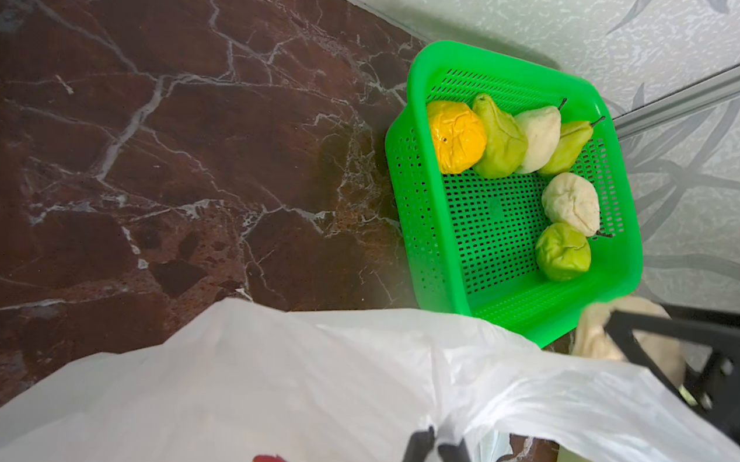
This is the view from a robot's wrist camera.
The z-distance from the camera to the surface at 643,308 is 10 inches.
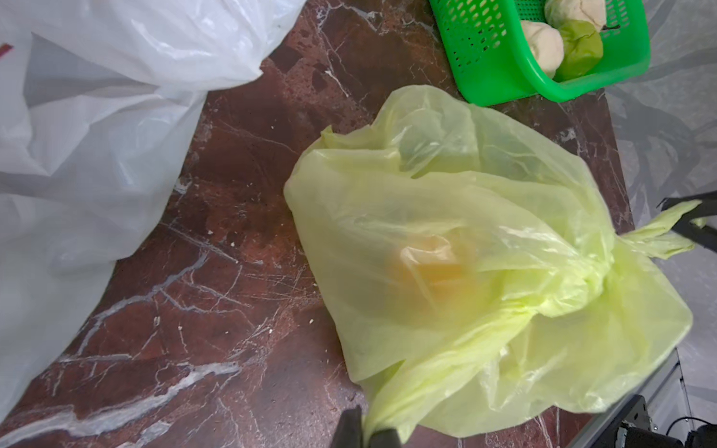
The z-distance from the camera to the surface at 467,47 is 13 inches.
